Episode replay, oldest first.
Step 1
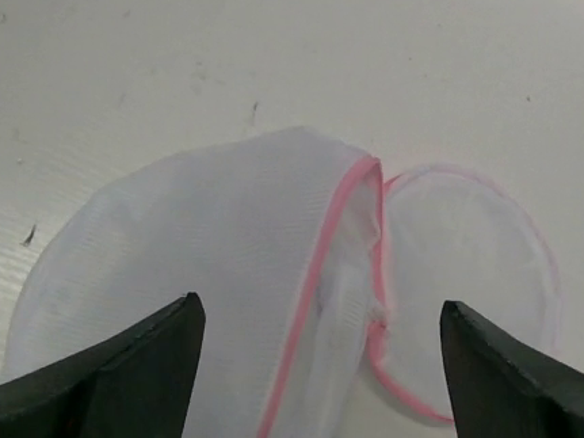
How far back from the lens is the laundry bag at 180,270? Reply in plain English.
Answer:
It's 29.1 centimetres away.
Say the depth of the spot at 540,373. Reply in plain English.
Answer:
The camera is 8.7 centimetres from the spot at 540,373.
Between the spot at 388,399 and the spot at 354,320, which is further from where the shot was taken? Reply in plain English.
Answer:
My answer is the spot at 388,399.
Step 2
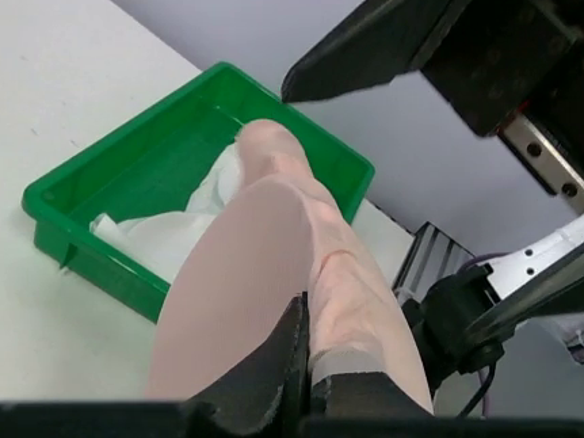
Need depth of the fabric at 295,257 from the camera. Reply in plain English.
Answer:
The camera is 15.9 centimetres from the fabric at 295,257.
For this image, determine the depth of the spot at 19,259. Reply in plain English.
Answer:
Estimated at 45.6 centimetres.
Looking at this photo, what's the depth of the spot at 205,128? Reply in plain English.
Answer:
It's about 69.6 centimetres away.
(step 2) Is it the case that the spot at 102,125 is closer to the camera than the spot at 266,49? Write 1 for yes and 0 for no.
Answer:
1
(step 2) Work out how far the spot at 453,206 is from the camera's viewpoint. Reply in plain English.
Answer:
I'd estimate 76.7 centimetres.
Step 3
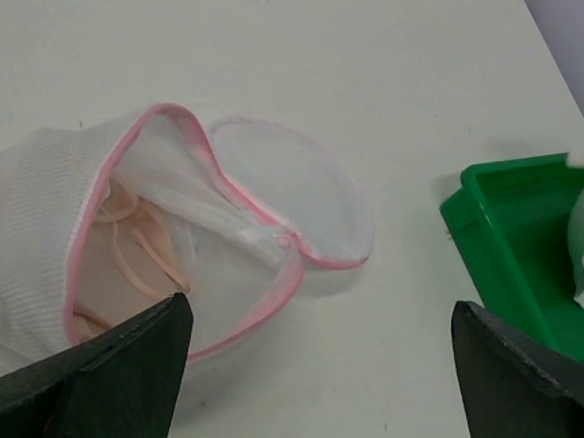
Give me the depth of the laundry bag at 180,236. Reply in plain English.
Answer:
Looks like 37.4 centimetres.
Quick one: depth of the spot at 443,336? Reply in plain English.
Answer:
Roughly 47.8 centimetres.
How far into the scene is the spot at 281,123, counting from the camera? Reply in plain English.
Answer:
The depth is 50.6 centimetres.
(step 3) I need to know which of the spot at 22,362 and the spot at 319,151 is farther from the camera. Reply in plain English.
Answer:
The spot at 319,151 is further.
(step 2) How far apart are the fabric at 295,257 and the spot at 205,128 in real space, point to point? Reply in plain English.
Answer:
About 56.2 centimetres apart.
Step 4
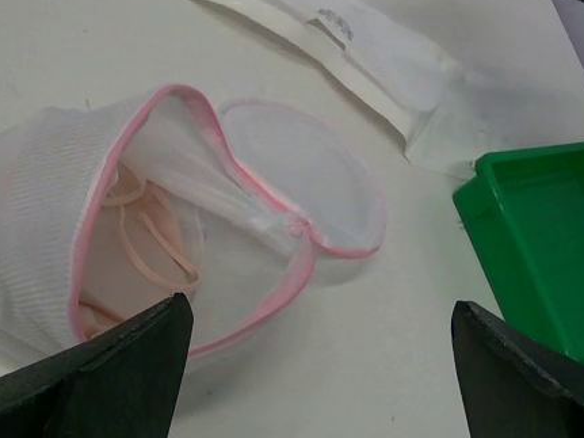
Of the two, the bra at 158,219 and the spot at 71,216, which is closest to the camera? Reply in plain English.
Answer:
The spot at 71,216 sits closer.
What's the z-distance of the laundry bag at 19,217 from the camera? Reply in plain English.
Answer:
That's 23.7 centimetres.
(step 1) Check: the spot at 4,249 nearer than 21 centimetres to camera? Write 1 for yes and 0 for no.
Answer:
0
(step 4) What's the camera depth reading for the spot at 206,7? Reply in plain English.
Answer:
Close to 49.2 centimetres.
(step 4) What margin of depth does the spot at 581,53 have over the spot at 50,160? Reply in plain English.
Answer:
Something like 59.6 centimetres.
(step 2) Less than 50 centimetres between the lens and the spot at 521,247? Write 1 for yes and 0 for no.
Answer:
0
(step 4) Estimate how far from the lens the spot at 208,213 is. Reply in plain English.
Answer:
Somewhere near 35.6 centimetres.
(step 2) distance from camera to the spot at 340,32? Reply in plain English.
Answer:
Looks like 15.9 centimetres.
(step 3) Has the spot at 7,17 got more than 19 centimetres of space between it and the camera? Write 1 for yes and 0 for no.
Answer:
1
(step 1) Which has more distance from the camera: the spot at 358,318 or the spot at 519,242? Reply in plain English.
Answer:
That's the spot at 519,242.
